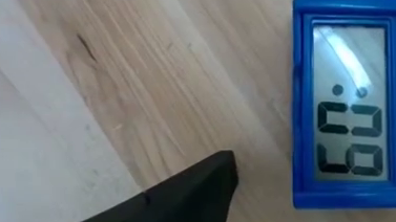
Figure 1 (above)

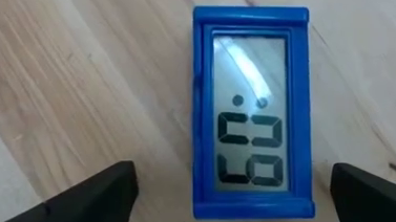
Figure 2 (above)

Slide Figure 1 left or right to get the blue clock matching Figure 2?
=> Left
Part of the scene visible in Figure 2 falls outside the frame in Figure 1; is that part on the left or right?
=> Right
